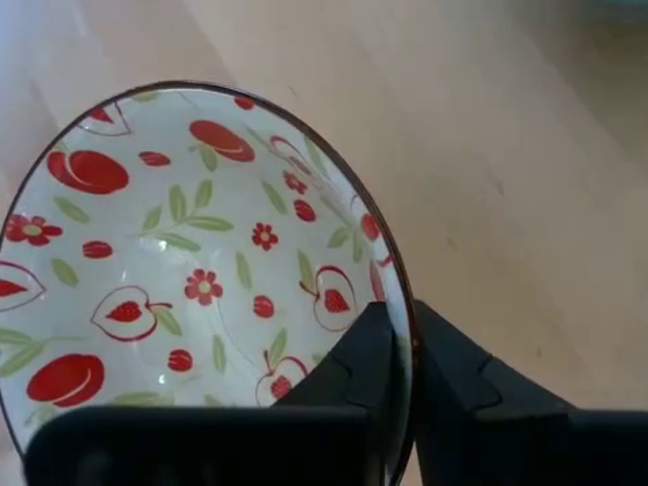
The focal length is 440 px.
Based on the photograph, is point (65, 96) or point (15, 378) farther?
point (65, 96)

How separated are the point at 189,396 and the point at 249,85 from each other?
12.1 cm

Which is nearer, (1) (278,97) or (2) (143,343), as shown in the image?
(2) (143,343)

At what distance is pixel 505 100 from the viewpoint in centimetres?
13.9

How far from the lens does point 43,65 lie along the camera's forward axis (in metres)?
0.239

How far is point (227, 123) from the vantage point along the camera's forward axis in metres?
0.114

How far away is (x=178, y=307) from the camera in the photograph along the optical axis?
0.484 ft

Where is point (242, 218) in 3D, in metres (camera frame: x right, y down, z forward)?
(-0.025, -0.008, 0.136)

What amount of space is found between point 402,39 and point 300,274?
9.2cm

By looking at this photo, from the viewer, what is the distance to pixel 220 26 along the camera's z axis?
0.621 ft

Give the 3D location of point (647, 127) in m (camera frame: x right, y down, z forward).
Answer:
(0.095, -0.034, 0.121)

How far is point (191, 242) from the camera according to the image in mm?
144

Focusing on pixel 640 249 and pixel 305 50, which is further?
pixel 305 50

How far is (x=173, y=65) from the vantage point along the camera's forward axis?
20.0 cm

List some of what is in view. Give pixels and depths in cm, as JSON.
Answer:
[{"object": "red-speckled bowl", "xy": [191, 282], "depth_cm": 14.7}]

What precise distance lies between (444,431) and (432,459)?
0.49 inches

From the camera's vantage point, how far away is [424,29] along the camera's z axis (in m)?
0.151

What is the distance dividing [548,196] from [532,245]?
0.052ft
